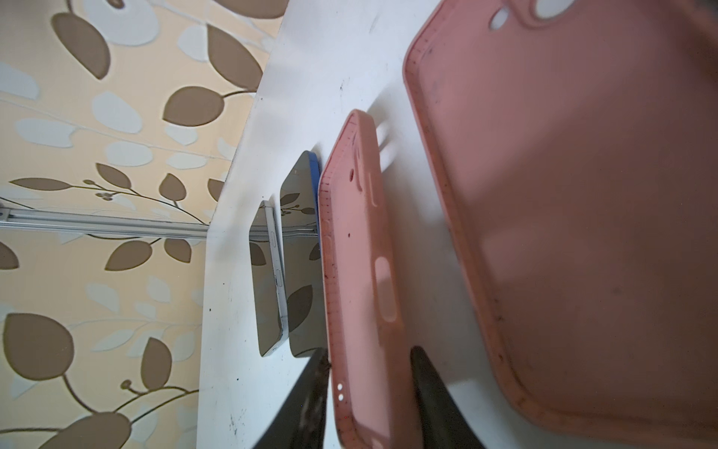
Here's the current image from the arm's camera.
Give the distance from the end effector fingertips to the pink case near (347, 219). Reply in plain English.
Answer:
The gap between the jaw tips and the pink case near (347, 219) is about 72 mm.
